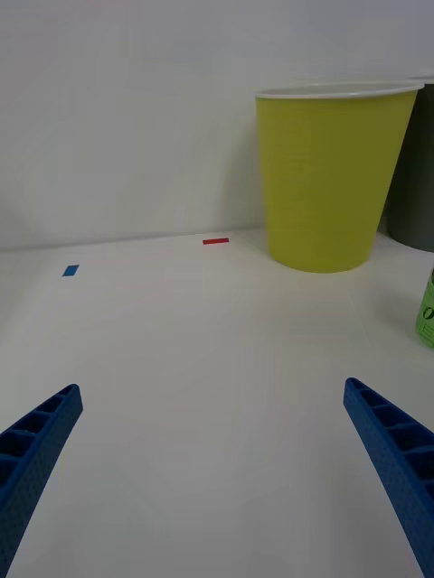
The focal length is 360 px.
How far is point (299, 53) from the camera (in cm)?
52.3
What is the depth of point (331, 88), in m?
0.532
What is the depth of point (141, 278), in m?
0.531
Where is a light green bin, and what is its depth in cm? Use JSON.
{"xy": [325, 181], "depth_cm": 43.1}
